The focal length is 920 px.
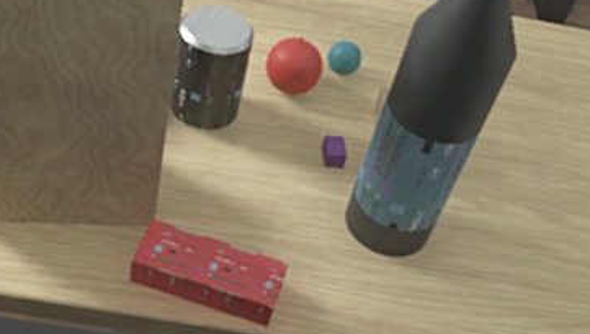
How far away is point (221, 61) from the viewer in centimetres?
90.3

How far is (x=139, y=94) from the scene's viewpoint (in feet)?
2.450

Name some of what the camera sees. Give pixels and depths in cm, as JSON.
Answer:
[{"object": "bottle", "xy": [435, 108], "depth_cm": 76.9}, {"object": "can", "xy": [211, 67], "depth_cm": 90.8}]

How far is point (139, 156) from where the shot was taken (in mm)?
797

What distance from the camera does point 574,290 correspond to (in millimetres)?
919

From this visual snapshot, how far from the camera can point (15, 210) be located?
82.7cm

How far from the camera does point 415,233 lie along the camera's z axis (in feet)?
2.887

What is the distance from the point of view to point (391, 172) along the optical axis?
0.832 meters

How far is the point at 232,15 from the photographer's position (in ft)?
3.068
